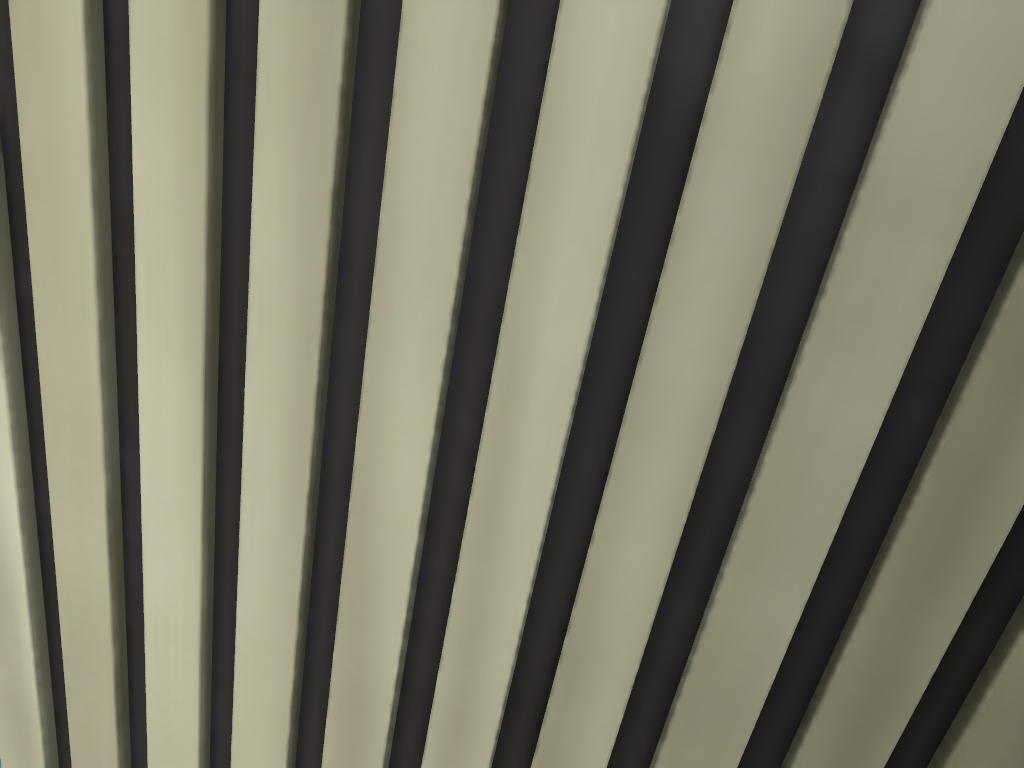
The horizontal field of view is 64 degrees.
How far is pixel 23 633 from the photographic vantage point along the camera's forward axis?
365 mm

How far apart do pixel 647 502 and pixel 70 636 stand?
0.27m

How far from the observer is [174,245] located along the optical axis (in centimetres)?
26.7

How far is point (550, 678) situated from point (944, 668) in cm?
13.3

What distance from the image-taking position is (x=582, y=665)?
0.29 meters

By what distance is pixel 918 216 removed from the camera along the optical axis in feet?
0.67

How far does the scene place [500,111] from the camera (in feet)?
0.76

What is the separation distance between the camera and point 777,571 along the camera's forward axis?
25.3 cm

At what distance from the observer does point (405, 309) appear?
0.25 meters

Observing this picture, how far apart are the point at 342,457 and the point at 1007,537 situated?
214 millimetres

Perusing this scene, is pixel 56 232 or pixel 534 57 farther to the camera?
pixel 56 232

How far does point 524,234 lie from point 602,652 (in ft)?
0.48

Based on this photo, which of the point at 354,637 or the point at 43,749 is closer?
the point at 354,637

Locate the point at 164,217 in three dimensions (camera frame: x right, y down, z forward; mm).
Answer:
(-112, -54, 264)

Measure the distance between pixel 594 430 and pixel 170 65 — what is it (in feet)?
0.56

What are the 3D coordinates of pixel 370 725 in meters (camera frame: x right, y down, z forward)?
(-0.057, 0.137, 0.328)

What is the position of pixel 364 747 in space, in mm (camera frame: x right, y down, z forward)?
(-60, 148, 334)

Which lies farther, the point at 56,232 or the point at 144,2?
the point at 56,232

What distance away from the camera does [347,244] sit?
0.26 m

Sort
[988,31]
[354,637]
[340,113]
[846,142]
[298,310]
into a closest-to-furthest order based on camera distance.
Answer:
[988,31] → [846,142] → [340,113] → [298,310] → [354,637]

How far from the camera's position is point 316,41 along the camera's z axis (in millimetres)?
229

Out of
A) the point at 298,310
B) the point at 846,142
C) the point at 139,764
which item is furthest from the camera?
the point at 139,764

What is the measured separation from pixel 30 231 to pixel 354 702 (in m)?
0.21
